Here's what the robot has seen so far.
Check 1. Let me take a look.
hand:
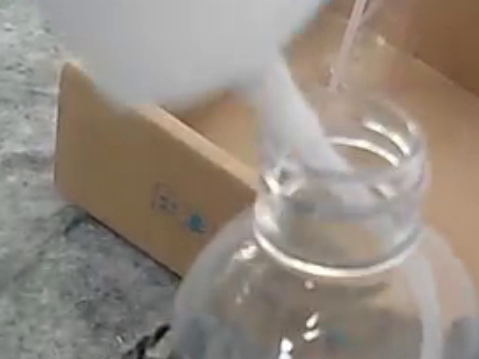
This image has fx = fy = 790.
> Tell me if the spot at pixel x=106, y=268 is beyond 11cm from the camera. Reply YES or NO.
YES
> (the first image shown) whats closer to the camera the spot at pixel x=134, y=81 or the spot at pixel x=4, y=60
The spot at pixel x=134, y=81
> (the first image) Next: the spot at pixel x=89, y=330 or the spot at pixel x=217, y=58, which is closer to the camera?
The spot at pixel x=217, y=58
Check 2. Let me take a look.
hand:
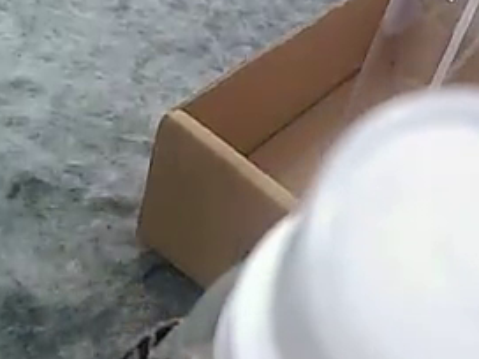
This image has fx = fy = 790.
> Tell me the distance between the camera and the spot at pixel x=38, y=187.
25.3cm
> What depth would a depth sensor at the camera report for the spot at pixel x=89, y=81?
28.9cm
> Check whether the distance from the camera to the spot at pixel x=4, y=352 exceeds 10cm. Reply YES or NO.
YES
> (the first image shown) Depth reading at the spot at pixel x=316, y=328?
10.8cm
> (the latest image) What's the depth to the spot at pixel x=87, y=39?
30.4cm
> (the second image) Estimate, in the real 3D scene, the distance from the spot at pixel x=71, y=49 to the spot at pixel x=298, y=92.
8.3cm
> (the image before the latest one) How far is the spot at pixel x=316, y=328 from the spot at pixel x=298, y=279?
0.7cm
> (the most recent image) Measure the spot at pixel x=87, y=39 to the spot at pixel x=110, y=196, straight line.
7.5cm
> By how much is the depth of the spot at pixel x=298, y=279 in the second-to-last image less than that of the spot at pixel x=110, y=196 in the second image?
14.9cm
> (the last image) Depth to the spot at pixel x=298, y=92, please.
28.5cm
